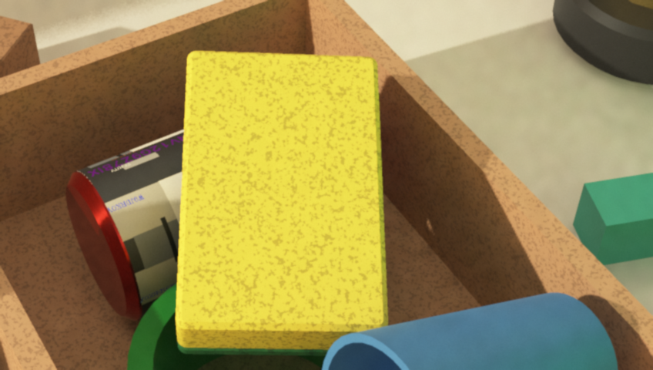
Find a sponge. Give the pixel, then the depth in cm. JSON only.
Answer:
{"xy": [279, 204], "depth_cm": 42.6}

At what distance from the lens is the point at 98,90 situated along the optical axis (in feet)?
1.690

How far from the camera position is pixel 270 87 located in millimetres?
448

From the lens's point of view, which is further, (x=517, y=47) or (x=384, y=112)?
(x=517, y=47)

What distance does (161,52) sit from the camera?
52.0cm

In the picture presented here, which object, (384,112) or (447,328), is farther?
(384,112)

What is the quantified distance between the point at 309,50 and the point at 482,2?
138 mm

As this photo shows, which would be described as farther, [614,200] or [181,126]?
[181,126]

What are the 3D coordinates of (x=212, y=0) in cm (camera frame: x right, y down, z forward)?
(-6.3, -10.2, 65.3)

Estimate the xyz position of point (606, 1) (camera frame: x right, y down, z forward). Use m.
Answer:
(0.144, -0.094, 0.606)

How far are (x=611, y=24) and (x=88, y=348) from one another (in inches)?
12.03

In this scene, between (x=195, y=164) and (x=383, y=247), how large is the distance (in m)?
0.075

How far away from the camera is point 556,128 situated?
0.592 meters

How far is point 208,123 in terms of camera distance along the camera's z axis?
43.8 cm

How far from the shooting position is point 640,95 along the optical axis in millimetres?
611

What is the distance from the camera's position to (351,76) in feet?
1.486

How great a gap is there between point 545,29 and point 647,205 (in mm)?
158

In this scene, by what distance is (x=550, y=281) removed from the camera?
0.453m
